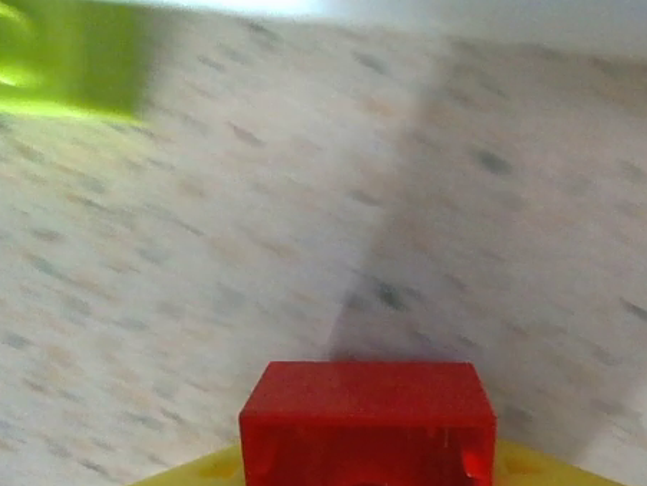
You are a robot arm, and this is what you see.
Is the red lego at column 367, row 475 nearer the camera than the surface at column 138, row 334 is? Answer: Yes.
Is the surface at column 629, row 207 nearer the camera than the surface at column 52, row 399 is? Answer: Yes.
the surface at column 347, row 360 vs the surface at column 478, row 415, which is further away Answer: The surface at column 347, row 360.
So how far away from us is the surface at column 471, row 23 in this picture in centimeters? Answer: 8.3 cm.
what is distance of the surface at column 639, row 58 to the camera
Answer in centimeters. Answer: 8.0 cm.
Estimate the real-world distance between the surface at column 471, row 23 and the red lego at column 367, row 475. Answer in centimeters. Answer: 6.6 cm.
